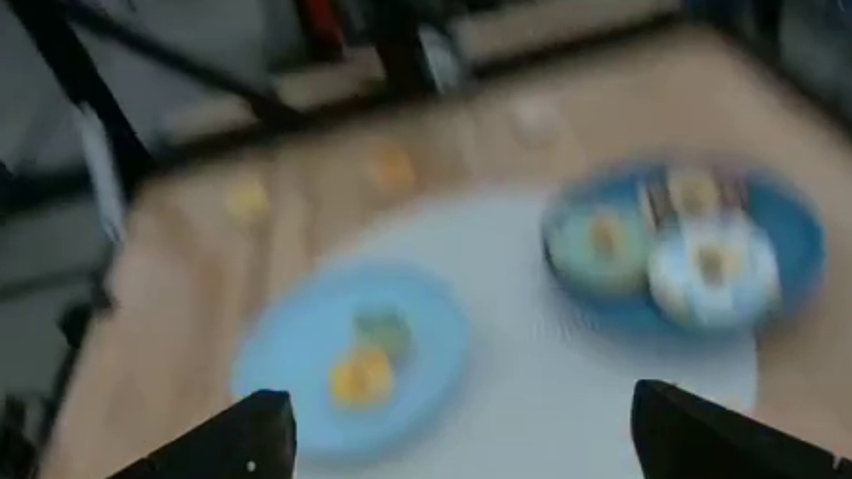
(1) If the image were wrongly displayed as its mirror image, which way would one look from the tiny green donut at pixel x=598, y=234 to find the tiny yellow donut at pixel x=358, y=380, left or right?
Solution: Right.
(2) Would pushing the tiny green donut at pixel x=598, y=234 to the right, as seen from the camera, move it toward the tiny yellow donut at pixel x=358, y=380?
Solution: No.
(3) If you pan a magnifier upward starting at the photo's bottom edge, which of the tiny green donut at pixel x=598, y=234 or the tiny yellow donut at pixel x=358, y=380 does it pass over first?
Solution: The tiny yellow donut.
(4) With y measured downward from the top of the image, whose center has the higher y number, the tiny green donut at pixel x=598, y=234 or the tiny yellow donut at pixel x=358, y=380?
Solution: The tiny yellow donut.
